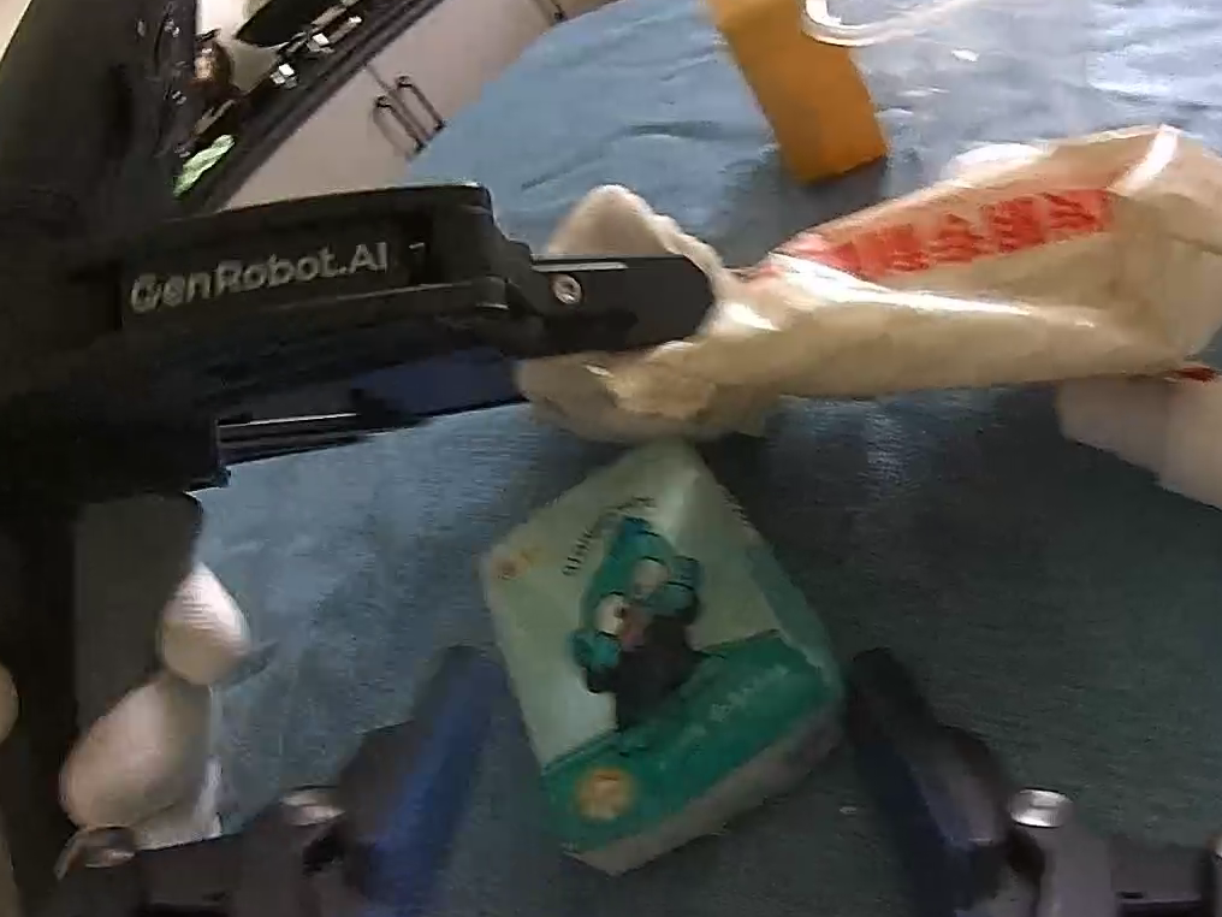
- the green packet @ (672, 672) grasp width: 0.054m.
